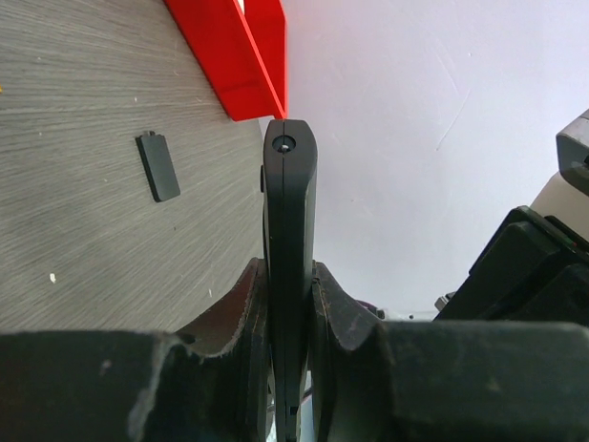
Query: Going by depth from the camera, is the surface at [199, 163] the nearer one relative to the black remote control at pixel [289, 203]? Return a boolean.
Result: False
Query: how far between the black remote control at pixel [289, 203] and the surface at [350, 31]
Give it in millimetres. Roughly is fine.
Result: 665 millimeters.
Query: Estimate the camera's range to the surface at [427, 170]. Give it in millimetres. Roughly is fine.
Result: 711 millimeters.
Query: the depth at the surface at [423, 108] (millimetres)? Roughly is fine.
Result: 678 millimeters.
